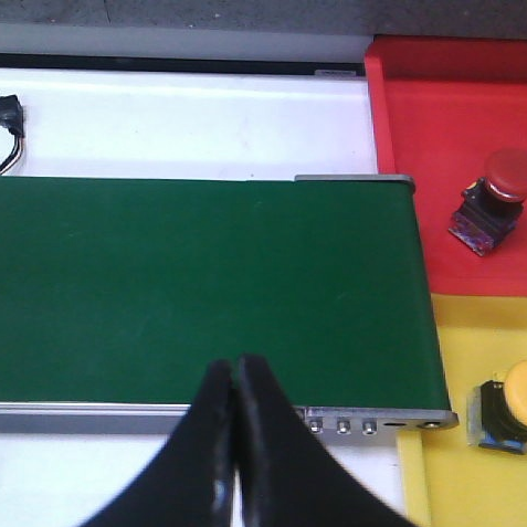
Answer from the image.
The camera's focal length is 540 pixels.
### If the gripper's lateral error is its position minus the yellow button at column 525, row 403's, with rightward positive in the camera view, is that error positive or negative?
negative

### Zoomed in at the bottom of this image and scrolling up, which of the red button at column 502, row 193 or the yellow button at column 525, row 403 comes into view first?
the yellow button

